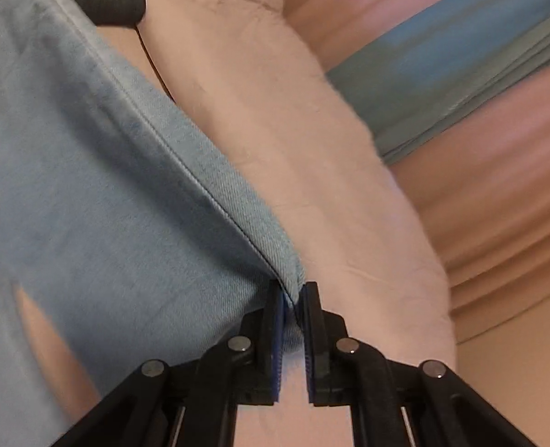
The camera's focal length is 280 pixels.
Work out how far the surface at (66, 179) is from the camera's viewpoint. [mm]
94 mm
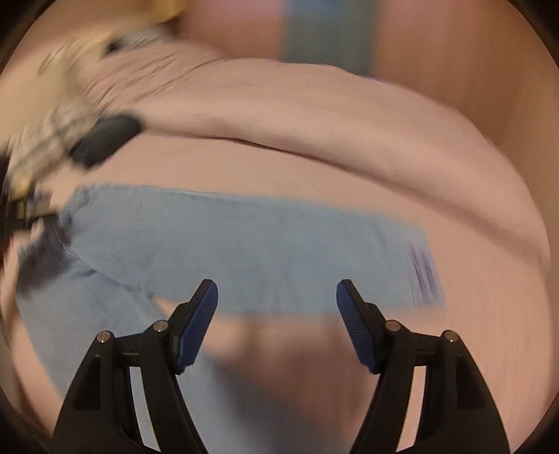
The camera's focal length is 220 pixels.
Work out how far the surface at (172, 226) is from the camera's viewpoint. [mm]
259 mm
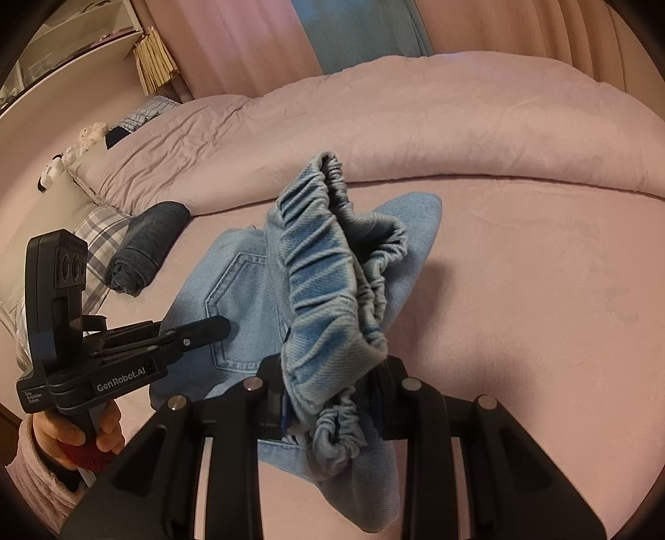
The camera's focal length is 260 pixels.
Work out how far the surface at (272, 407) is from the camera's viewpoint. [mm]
71 mm
